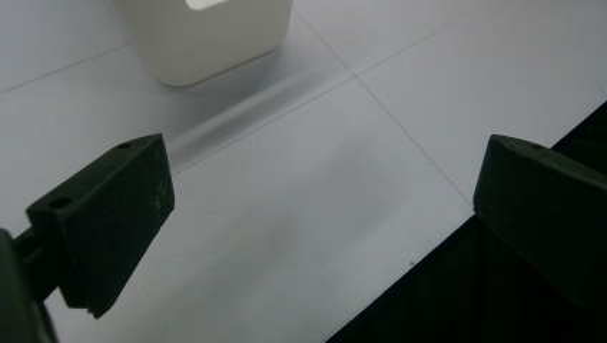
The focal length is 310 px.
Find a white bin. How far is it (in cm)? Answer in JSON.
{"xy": [196, 37], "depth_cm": 15.1}
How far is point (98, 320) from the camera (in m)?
0.131
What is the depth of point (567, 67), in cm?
22.5
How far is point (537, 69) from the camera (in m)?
0.221
